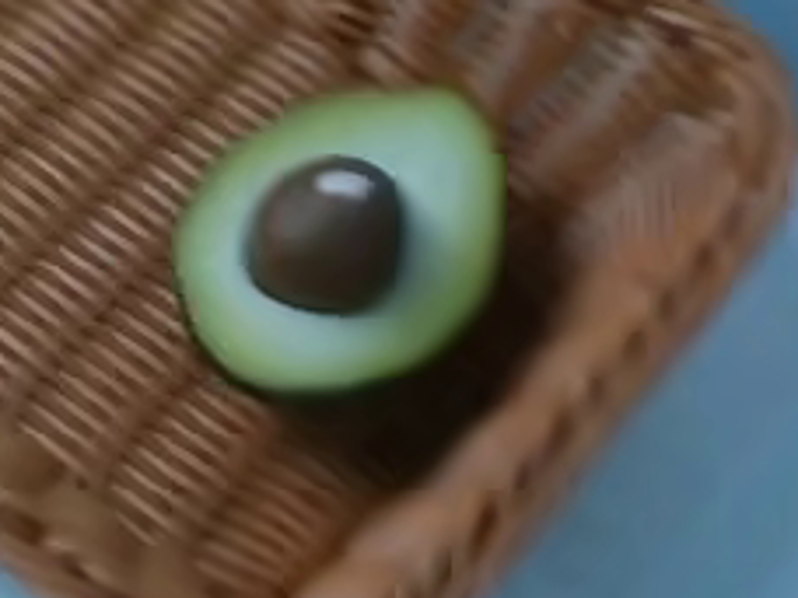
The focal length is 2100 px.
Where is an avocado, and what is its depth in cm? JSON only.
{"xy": [341, 232], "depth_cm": 44.5}
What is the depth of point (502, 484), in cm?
43.1
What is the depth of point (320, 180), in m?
0.448
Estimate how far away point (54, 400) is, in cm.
48.3
